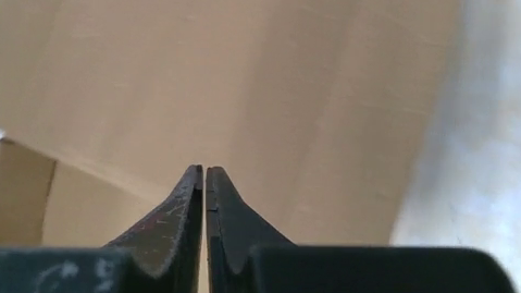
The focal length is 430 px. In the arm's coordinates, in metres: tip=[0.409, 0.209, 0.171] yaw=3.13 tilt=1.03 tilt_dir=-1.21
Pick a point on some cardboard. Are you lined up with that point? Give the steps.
Cardboard: at (224, 22)
Where the gripper would land, going straight down: (310, 165)
Gap right in the picture ≈ -0.069 m
Gap up in the picture ≈ 0.102 m
Picture right, in the arm's axes = (cos(yaw), sin(yaw)) = (cos(3.13), sin(3.13)) = (-1.000, 0.012)
Picture up, in the arm's axes = (-sin(yaw), cos(yaw)) = (-0.012, -1.000)
Move = gap right · picture right + gap up · picture up = -0.069 · (-1.000, 0.012) + 0.102 · (-0.012, -1.000) = (0.068, -0.103) m
Target = tip + move = (0.409, 0.209) + (0.068, -0.103) = (0.477, 0.106) m
Distance to move = √(0.068² + (-0.103)²) = 0.123 m
Lined up (within 0.02 m)? 0.123 ≥ 0.02, so no
